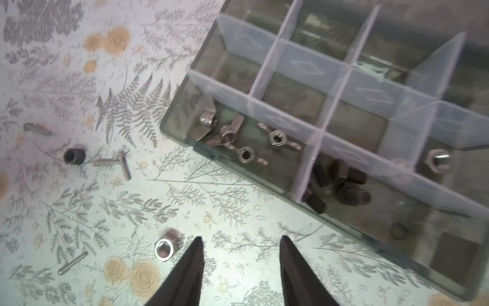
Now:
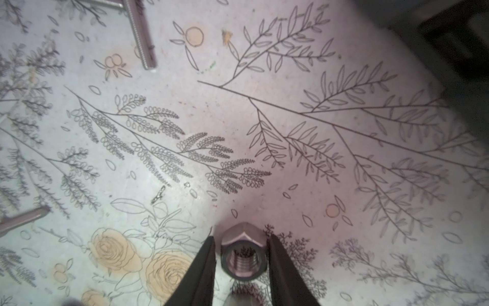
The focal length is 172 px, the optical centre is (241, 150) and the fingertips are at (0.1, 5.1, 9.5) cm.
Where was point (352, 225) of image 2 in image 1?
[217, 224]
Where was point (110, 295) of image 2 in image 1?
[112, 298]
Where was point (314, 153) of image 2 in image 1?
[193, 195]
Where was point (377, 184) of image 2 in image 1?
[220, 202]
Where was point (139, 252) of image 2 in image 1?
[127, 265]
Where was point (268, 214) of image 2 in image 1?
[180, 228]
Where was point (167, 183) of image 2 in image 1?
[137, 225]
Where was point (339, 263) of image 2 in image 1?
[217, 245]
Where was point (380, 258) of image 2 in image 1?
[234, 237]
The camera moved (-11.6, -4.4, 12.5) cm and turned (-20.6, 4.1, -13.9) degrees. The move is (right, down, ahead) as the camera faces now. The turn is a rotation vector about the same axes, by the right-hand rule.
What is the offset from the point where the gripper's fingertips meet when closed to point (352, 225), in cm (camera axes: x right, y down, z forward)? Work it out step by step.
In image 1: (217, 224)
Lens distortion: small
Corrected for the turn = (217, 224) rotated by (20.6, -4.1, 13.9) degrees = (198, 150)
Disparity in x = 198 - 352 = -154 px
Pixels from centre = 198 - 241 = -43 px
Depth = (focal length * move right - pixels from centre * move ahead) / disparity = (172 * (-11.6) - (-43) * 12.5) / (-154) = (-1995.2 - (-537.5)) / (-154) = -1457.7 / (-154) = 9.5 cm
Right of the camera ~ 6.2 cm
Down from the camera ~ 3.9 cm
From the fingertips = (right, down, depth) - fingertips = (6.2, 3.9, 9.5) - (0.1, 5.1, 9.5) = (6.1, -1.2, 0.0) cm
If I closed now, would that point be between the fingertips? no
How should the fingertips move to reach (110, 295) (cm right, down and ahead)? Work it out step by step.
In image 1: (112, 298)
Lens distortion: small
Corrected for the turn = (112, 298) rotated by (20.6, -4.1, 13.9) degrees = (96, 189)
Disparity in y = 189 - 295 = -106 px
Pixels from centre = 189 - 150 = 39 px
Depth = (focal length * move down - pixels from centre * move ahead) / disparity = (172 * (-4.4) - 39 * 12.5) / (-106) = (-756.8 - 487.5) / (-106) = -1244.3 / (-106) = 11.7 cm
Right of the camera ~ -9.0 cm
Down from the camera ~ 9.2 cm
From the fingertips = (right, down, depth) - fingertips = (-9.0, 9.2, 11.7) - (0.1, 5.1, 9.5) = (-9.1, 4.1, 2.2) cm
If I closed now, would that point be between the fingertips? no
